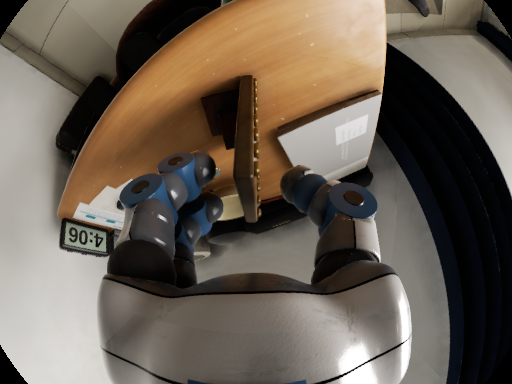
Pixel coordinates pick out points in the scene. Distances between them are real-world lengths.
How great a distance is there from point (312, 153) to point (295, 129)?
0.064 metres

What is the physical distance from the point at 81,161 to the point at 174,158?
0.169 meters

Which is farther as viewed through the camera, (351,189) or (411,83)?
(411,83)

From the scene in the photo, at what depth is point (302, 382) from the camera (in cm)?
1.7

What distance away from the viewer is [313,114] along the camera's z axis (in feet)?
0.591

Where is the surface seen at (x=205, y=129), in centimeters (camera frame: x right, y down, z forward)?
(-5.1, -6.3, 16.9)

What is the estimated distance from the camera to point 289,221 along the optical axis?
40.5 centimetres

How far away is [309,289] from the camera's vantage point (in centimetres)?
3.7

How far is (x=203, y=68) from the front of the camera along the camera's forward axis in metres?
0.111

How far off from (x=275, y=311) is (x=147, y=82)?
0.158 metres

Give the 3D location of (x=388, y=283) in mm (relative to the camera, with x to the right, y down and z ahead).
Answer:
(34, 24, 33)

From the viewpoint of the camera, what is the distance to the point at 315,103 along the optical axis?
0.171 meters

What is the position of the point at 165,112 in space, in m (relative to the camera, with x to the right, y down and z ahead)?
(-0.081, -0.071, 0.136)

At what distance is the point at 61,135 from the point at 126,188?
1.689 feet

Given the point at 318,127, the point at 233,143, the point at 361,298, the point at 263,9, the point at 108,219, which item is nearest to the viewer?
the point at 361,298

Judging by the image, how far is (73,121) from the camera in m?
0.288

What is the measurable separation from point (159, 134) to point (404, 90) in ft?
1.647

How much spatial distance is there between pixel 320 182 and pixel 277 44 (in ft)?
0.363

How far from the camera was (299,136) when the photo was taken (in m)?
0.195

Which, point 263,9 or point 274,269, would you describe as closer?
point 263,9

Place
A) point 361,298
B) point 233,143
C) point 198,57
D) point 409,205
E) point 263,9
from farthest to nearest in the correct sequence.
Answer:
point 409,205 → point 233,143 → point 198,57 → point 263,9 → point 361,298

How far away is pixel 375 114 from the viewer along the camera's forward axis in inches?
7.16

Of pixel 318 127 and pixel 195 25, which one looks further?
pixel 318 127
